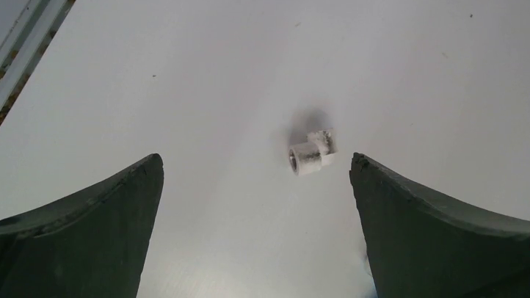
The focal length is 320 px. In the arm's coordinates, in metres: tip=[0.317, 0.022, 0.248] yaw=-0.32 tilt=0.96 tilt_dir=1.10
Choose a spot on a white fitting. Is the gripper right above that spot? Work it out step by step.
White fitting: at (310, 153)
Going straight down, the gripper lands at: (218, 149)
Error right in the picture ≈ 0.104 m
Error up in the picture ≈ -0.005 m
Picture right, in the arm's axes = (cos(yaw), sin(yaw)) = (cos(-0.32), sin(-0.32)) = (0.949, -0.315)
Picture up, in the arm's axes = (-sin(yaw), cos(yaw)) = (0.315, 0.949)
Move = error right × picture right + error up × picture up = 0.104 × (0.949, -0.315) + (-0.005) × (0.315, 0.949) = (0.097, -0.038) m
Goal = tip + move = (0.317, 0.022) + (0.097, -0.038) = (0.414, -0.016) m
Distance to move = √(0.097² + (-0.038)²) = 0.104 m
Lined up (within 0.02 m)? 0.104 ≥ 0.02, so no
